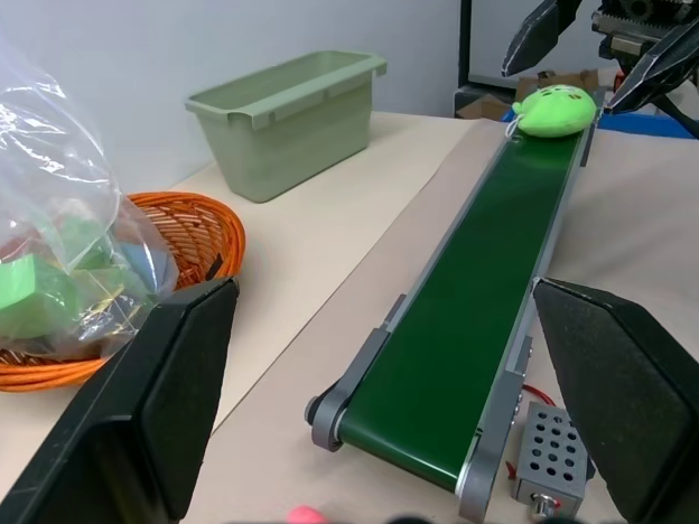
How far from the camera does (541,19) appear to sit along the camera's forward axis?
256 mm

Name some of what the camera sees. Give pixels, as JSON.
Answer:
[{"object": "lime-green plush toy", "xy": [558, 111]}]

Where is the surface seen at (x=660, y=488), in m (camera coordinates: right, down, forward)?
(0.046, 0.034, 0.065)

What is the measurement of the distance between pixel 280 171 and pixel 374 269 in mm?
213

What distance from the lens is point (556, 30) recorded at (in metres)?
0.26

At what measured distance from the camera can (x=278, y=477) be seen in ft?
0.97

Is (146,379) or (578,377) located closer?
(146,379)

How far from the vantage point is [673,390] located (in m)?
0.06

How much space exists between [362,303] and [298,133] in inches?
10.68

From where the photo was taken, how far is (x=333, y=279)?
0.46 m

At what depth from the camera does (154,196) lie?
468mm

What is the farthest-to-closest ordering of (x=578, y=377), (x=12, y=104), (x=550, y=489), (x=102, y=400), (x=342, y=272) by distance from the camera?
(x=342, y=272) → (x=12, y=104) → (x=550, y=489) → (x=578, y=377) → (x=102, y=400)

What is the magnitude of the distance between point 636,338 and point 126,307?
35.6cm

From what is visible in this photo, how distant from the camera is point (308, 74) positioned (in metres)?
0.72

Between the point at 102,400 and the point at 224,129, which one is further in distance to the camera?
the point at 224,129

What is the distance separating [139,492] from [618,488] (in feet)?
0.25

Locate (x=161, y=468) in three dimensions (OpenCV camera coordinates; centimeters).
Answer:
(-2.8, 3.1, 6.4)

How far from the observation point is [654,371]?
6.5cm
